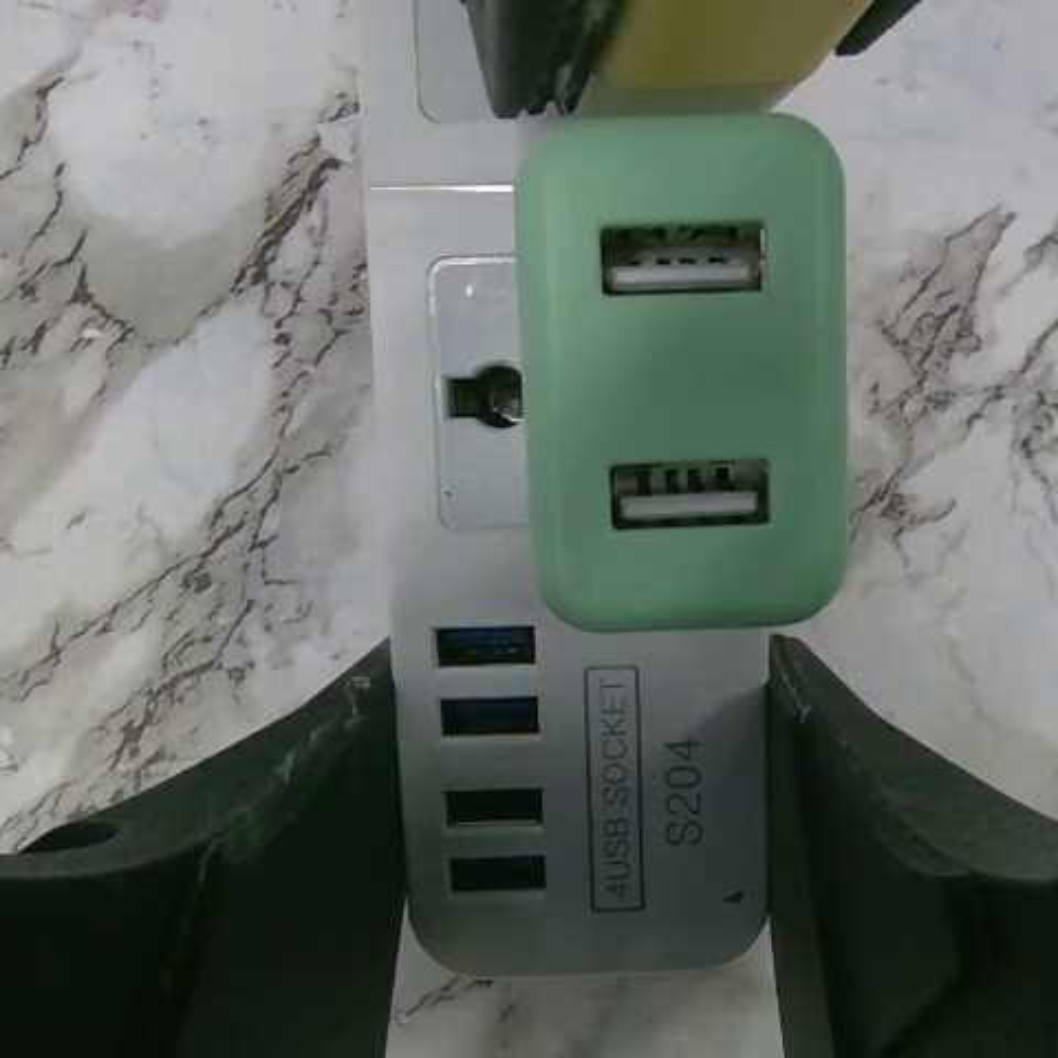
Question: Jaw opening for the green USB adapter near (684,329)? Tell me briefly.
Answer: The physical width of the green USB adapter near (684,329) comes out to 1.1 inches.

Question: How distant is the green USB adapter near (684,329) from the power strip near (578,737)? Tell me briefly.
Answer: Straight-line distance, the power strip near (578,737) to the green USB adapter near (684,329): 2.4 inches.

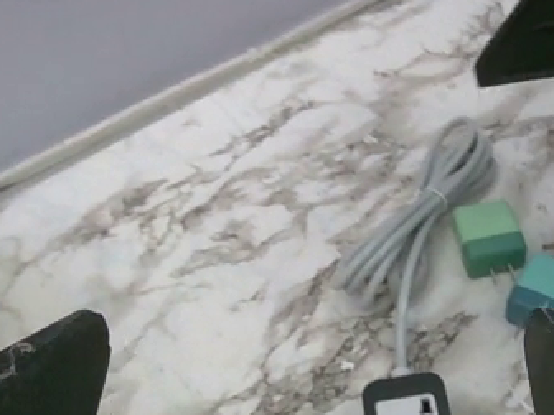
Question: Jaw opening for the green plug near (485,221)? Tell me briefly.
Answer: The physical width of the green plug near (485,221) comes out to 1.7 inches.

